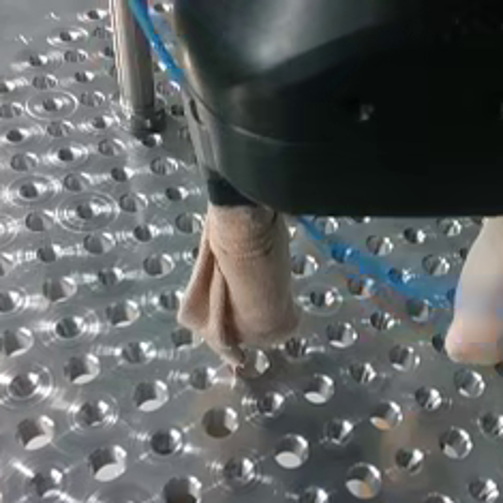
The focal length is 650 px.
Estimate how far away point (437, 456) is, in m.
0.17
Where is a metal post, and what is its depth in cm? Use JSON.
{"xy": [142, 114], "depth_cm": 23.5}
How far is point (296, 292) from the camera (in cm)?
20.3
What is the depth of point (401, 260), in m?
0.22
